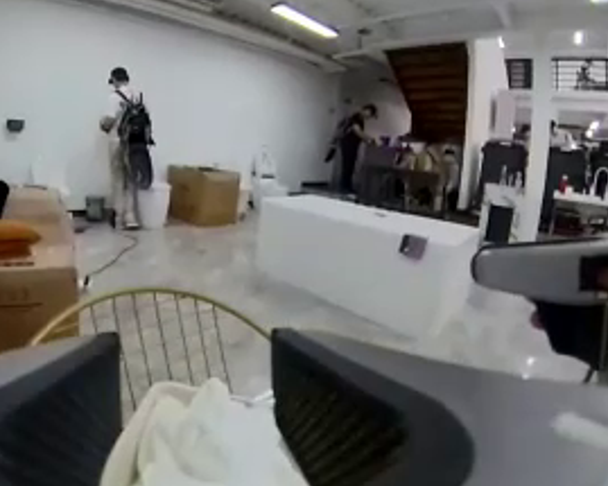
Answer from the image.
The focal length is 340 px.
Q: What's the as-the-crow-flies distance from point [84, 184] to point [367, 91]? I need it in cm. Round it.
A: Roughly 496 cm
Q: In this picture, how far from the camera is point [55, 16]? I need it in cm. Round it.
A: Roughly 226 cm
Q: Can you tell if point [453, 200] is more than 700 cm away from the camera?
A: No
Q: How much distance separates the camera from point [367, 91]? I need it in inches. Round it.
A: Roughly 230 in
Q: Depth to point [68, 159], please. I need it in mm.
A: Roughly 2850 mm
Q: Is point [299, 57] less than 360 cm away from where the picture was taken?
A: No
